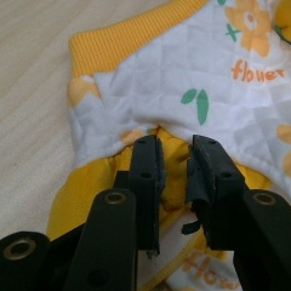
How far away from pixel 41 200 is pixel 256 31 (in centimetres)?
12.2

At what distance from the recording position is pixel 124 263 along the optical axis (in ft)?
0.16

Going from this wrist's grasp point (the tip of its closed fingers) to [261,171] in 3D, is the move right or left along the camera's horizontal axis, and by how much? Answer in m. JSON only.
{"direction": "right", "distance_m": 0.027}

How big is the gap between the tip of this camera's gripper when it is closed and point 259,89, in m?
0.05

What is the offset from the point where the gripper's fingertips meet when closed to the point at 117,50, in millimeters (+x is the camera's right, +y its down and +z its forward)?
(-26, -51, 6)

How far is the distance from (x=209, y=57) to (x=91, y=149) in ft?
0.21

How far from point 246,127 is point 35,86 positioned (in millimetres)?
101

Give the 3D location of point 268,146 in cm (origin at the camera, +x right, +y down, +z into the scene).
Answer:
(4.6, 0.0, 9.7)

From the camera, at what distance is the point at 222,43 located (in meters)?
0.11

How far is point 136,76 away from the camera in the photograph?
0.11 metres

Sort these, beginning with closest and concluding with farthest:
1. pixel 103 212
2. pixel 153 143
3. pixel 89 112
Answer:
1. pixel 103 212
2. pixel 153 143
3. pixel 89 112

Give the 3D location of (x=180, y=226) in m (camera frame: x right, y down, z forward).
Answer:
(0.011, 0.026, 0.084)

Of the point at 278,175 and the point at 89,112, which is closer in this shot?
the point at 278,175

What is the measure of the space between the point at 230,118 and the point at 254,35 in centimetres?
4.2

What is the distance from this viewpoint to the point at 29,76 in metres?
0.13

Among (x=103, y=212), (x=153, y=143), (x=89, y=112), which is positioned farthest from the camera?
(x=89, y=112)

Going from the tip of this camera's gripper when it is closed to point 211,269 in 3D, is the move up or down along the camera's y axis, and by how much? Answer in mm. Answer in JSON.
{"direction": "down", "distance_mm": 36}

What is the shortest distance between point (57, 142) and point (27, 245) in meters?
0.07

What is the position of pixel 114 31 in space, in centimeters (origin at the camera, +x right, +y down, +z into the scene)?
(-1.4, -5.3, 12.1)

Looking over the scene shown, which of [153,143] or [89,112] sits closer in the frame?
[153,143]

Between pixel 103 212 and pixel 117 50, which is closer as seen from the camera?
pixel 103 212

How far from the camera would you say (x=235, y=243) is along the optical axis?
0.236 ft

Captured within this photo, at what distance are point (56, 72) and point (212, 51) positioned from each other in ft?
0.25

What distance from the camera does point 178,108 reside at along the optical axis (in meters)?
0.10

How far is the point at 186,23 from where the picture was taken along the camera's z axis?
0.376ft

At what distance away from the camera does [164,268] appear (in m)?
0.08

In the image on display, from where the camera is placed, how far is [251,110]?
11.1cm
